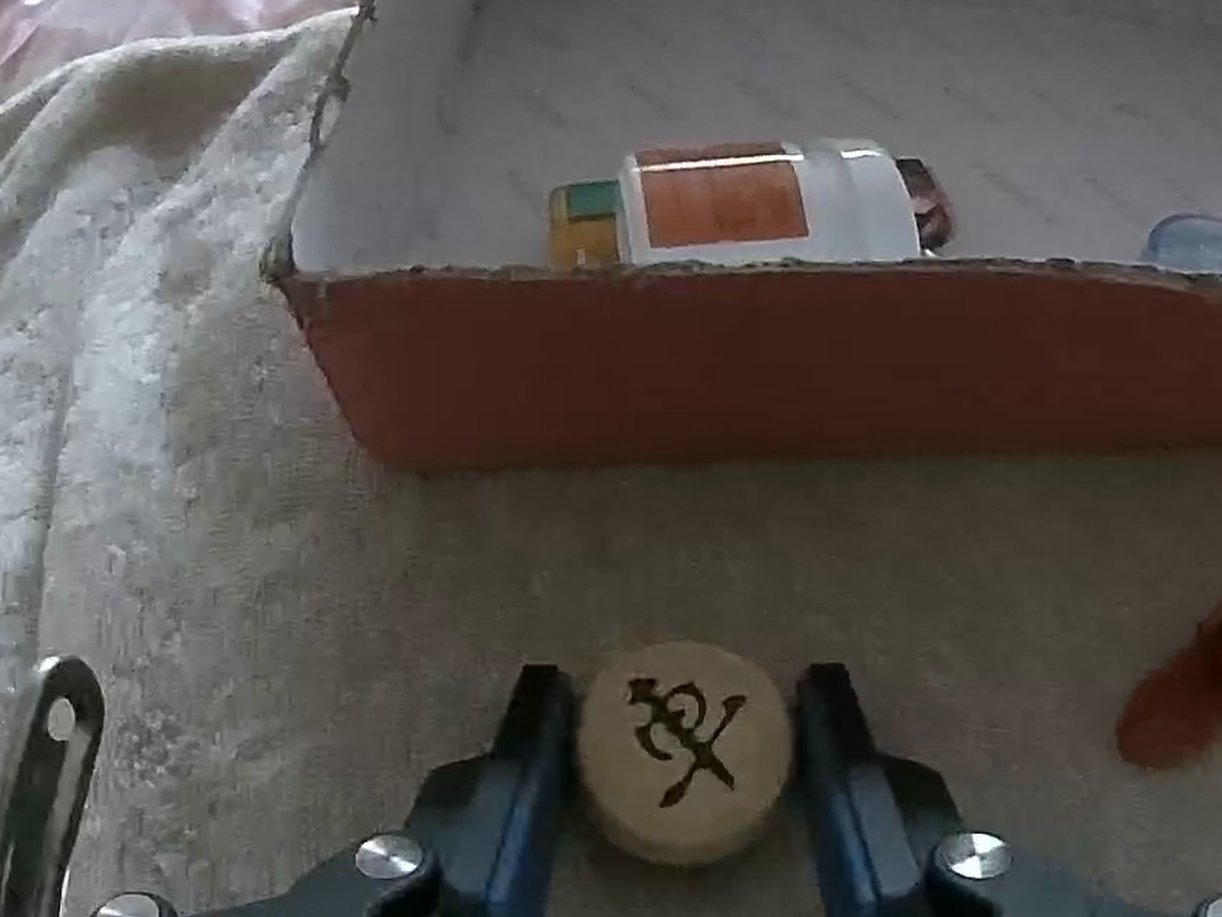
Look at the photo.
**Question:** Hey, how wide's the orange label at column 700, row 195?
**Answer:** Roughly 2.3 cm

**Question:** Estimate the camera's range to the orange label at column 700, row 195.
**Answer:** Roughly 12.4 cm

